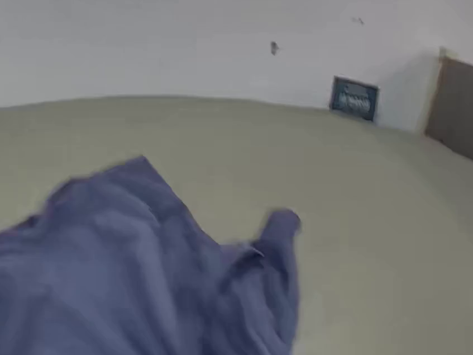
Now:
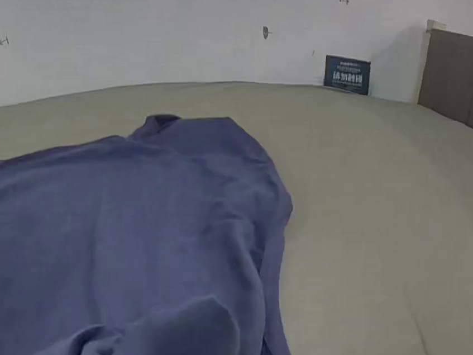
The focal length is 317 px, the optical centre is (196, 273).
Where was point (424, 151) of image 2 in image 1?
[442, 204]
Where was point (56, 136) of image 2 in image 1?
[47, 163]
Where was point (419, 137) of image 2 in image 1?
[436, 184]
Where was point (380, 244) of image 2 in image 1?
[414, 339]
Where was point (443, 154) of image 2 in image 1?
[460, 207]
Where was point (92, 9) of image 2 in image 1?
[89, 10]
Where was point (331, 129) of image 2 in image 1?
[351, 174]
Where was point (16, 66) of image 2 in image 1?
[3, 67]
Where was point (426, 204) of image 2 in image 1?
[452, 278]
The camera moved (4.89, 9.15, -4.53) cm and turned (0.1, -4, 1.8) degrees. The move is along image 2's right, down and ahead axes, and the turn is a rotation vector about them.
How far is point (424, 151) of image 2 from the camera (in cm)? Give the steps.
Same point in image 1: (442, 204)
Lens distortion: too large to triangulate
Estimated depth ~ 48.0 cm
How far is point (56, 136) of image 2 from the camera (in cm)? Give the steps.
Same point in image 1: (47, 163)
Lens distortion: too large to triangulate
Estimated depth ~ 56.5 cm
